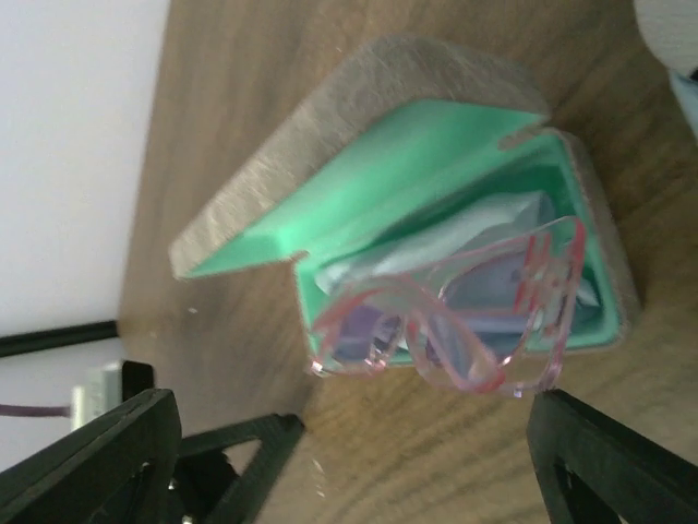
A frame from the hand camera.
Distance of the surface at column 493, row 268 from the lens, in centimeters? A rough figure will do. 14 cm.
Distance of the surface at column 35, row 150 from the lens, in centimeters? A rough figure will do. 50 cm.
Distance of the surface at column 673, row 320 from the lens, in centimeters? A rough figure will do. 12 cm.
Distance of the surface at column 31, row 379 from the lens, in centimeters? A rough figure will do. 73 cm.
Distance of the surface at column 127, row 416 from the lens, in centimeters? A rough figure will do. 8 cm.
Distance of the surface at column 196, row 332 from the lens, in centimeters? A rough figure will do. 44 cm.
